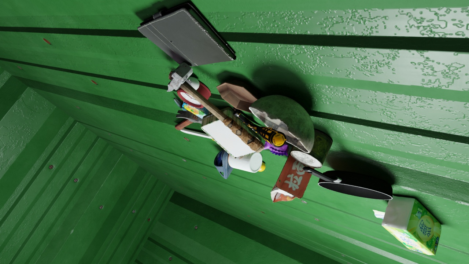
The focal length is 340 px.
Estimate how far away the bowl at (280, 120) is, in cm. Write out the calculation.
Edges: (252, 103), (311, 150)
Physical span across the line of sight: about 18.0 cm
Apparent span = sqrt((311 - 252)^2 + (150 - 103)^2) = 75 px
Distance = focal length * physical span / apparent span = 340 * 18.0 / 75 = 81.6 cm
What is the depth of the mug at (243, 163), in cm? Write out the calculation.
Edges: (228, 164), (262, 161)
Physical span across the line of sight: about 13.0 cm
Apparent span = sqrt((262 - 228)^2 + (164 - 161)^2) = 34 px
Distance = focal length * physical span / apparent span = 340 * 13.0 / 34 = 130.0 cm
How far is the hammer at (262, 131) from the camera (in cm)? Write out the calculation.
Edges: (234, 114), (285, 142)
Physical span across the line of sight: about 15.1 cm
Apparent span = sqrt((285 - 234)^2 + (142 - 114)^2) = 58 px
Distance = focal length * physical span / apparent span = 340 * 15.1 / 58 = 88.5 cm
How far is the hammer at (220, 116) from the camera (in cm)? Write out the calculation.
Edges: (171, 71), (249, 153)
Physical span across the line of sight: about 30.3 cm
Apparent span = sqrt((249 - 171)^2 + (153 - 71)^2) = 113 px
Distance = focal length * physical span / apparent span = 340 * 30.3 / 113 = 91.2 cm
